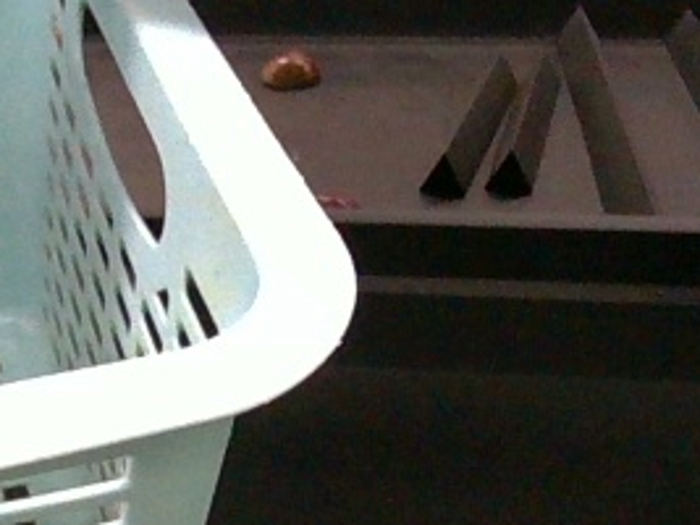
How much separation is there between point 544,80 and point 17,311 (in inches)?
39.83

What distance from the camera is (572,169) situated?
3.732 ft

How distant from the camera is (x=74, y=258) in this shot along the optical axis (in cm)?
35.2

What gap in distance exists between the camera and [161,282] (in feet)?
0.841

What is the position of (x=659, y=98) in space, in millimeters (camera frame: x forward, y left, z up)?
(1308, -369, 194)

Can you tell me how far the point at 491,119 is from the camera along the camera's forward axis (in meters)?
1.240

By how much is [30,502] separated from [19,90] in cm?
24.5

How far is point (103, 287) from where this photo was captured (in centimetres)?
31.1

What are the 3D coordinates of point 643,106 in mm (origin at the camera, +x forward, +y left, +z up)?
(1281, -344, 181)

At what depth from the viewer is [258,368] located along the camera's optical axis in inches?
6.73

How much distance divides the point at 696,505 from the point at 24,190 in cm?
49.3

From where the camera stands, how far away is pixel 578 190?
1092 mm

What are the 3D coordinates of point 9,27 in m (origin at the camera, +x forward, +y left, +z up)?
(0.384, 0.125, 0.086)

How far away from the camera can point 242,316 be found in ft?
0.656

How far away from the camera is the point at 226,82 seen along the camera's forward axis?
0.249m

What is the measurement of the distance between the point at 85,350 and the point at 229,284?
0.155m
